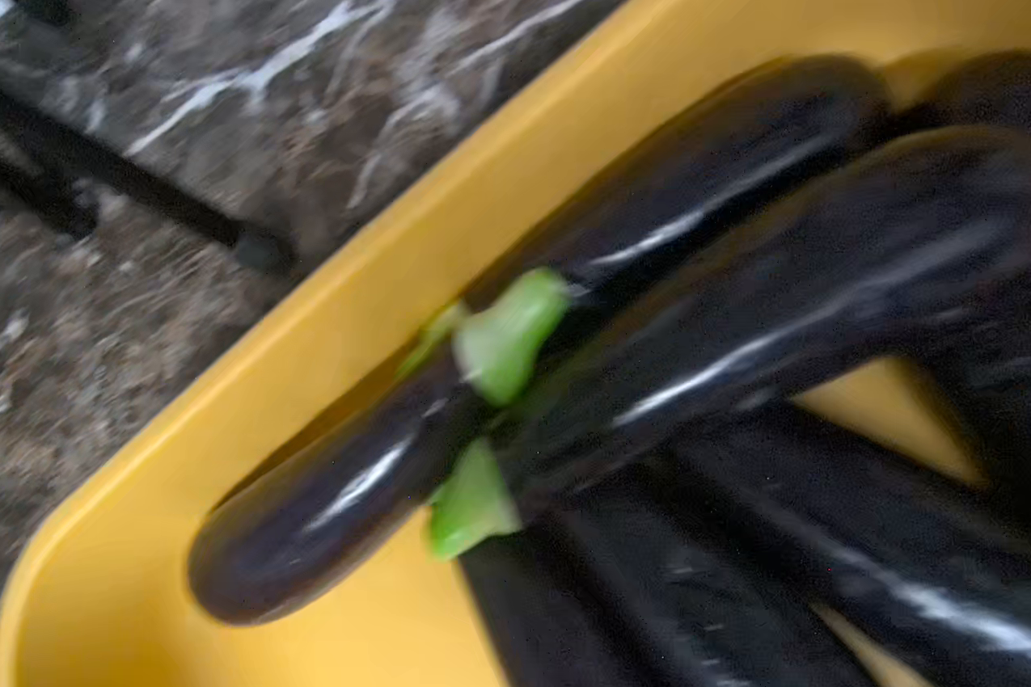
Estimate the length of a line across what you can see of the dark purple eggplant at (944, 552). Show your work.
Actual span ≈ 3.9 cm
Opposite edges: (883, 646), (980, 499)
Span in the image = √((980 − 883)² + (646 − 499)²) = 176 px
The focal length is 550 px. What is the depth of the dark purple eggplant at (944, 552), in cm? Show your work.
Distance from the camera = focal length × actual span / span in the image = 550 × 3.9 / 176 = 12.2 cm
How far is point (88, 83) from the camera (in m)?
0.29
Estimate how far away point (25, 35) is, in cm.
30.5
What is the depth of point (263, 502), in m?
0.17
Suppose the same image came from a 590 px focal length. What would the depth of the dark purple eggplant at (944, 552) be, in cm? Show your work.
Distance from the camera = focal length × actual span / span in the image = 590 × 3.9 / 176 = 13.1 cm
